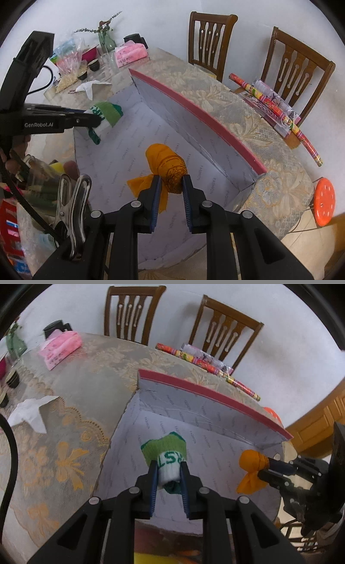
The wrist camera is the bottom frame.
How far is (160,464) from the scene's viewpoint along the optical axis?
0.114 meters

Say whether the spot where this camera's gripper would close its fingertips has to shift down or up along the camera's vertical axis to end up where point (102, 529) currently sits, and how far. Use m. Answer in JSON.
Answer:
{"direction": "down", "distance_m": 0.023}

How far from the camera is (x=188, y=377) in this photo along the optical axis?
0.289 metres

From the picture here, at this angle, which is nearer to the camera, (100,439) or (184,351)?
(100,439)

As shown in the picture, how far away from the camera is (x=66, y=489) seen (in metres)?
0.149

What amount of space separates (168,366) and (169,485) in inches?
10.84

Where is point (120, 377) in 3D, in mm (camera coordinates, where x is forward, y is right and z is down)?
(258, -99, -117)

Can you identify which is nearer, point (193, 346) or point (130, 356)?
point (130, 356)

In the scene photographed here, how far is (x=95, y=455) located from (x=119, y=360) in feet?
0.769

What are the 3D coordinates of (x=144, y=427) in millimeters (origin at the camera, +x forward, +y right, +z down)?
(213, -36, -6)

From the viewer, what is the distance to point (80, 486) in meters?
0.158

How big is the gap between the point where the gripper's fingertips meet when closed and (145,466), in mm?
66

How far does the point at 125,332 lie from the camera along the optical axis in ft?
2.247

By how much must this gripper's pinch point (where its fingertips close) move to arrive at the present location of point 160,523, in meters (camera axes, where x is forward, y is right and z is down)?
(0.004, -0.007, 0.079)

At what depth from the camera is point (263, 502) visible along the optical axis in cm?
19.0

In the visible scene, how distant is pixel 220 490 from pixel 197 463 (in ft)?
0.196

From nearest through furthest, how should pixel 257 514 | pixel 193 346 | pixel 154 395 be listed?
pixel 257 514, pixel 154 395, pixel 193 346

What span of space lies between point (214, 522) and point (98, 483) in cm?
12.4

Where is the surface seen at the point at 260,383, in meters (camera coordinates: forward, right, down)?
(0.815, 0.752, -0.387)

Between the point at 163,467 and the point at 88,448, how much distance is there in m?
0.143

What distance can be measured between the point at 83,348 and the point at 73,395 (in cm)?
21.4

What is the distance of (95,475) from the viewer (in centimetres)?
17.1

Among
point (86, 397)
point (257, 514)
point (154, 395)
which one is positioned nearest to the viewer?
point (257, 514)

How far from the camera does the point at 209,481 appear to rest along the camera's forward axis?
190 mm

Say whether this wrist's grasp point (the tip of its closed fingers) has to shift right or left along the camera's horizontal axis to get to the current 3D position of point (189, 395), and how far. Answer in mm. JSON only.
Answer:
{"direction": "right", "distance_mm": 30}

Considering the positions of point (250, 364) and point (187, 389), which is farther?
point (250, 364)

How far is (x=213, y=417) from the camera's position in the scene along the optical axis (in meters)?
0.200
